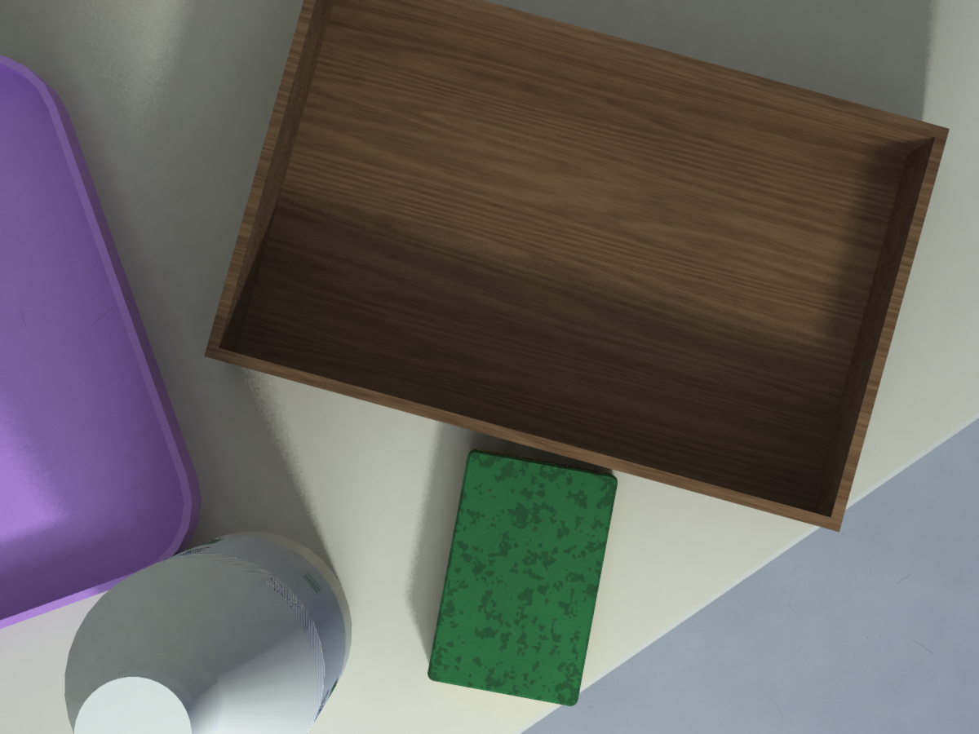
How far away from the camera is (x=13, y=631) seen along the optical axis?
2.992ft

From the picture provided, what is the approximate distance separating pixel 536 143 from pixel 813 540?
26.23 inches

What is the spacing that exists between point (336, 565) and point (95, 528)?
0.09 meters

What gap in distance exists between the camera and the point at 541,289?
91.2 cm

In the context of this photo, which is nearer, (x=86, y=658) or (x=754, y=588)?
(x=86, y=658)

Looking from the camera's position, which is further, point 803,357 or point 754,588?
point 754,588

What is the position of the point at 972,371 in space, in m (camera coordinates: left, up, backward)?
(-0.183, -0.002, -0.914)

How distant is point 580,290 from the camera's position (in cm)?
91.1

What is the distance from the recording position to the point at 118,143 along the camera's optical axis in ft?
3.01

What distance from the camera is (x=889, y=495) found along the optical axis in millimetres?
1522

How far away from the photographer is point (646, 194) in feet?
2.99

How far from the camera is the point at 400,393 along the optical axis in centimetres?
91.1

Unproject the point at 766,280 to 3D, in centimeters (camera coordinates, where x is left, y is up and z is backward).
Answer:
(-10.5, 3.3, -91.1)

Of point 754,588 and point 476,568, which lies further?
point 754,588

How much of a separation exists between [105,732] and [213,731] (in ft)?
0.18

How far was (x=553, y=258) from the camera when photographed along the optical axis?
912 millimetres

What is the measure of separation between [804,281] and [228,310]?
220mm
